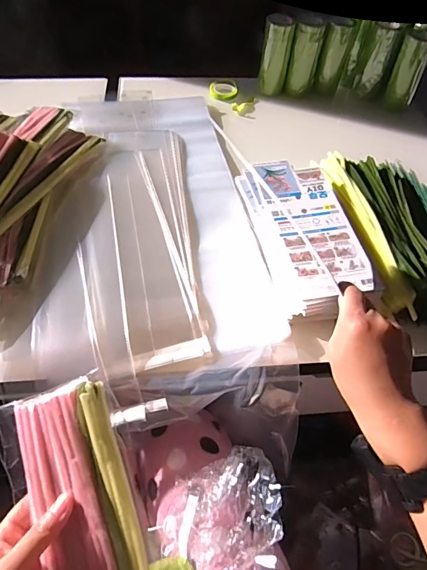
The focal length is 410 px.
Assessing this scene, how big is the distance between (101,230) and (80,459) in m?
0.398

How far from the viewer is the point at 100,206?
0.658 meters

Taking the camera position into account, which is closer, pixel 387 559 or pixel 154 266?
pixel 154 266

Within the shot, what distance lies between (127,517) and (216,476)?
0.672 ft

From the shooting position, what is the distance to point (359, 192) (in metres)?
0.656

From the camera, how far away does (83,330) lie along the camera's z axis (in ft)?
1.732

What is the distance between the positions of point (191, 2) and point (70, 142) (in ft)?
6.250

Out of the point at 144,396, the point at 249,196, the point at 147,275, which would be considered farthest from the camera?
the point at 249,196

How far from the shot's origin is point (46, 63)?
1860mm

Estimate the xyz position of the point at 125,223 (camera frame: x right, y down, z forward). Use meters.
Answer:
(-0.136, -0.096, 0.633)

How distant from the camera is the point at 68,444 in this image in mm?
297

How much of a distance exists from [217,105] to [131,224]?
0.421m

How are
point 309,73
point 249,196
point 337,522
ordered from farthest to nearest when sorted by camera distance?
point 309,73 > point 337,522 > point 249,196

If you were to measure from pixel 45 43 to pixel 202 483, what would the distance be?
6.617ft

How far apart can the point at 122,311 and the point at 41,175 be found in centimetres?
29.6

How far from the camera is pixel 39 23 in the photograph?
1766mm

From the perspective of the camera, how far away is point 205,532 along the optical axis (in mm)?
470

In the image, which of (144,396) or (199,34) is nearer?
(144,396)

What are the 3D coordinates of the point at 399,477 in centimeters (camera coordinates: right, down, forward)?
(14.8, 15.4, 32.5)

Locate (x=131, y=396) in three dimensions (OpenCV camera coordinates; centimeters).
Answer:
(-9.8, 13.3, 48.7)

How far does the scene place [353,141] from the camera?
871mm

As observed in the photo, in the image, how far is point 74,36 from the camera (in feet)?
6.303

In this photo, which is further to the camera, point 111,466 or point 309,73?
point 309,73
